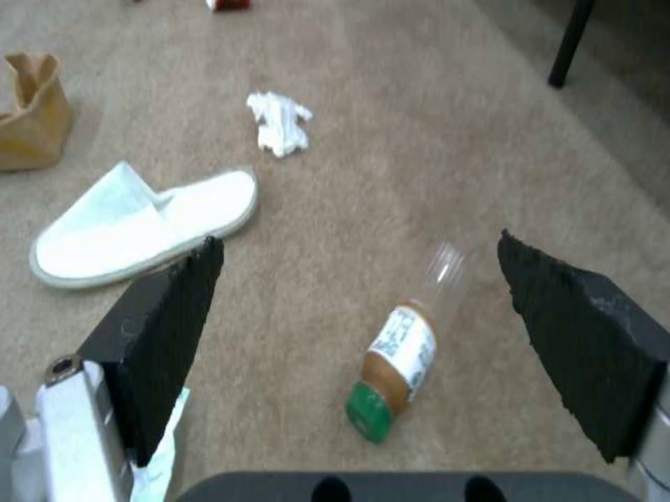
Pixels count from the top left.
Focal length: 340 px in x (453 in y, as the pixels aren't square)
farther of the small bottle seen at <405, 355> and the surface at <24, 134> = The surface at <24, 134>.
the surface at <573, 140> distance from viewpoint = 0.531m.
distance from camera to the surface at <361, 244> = 0.434m.
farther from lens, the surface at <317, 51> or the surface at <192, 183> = The surface at <317, 51>.
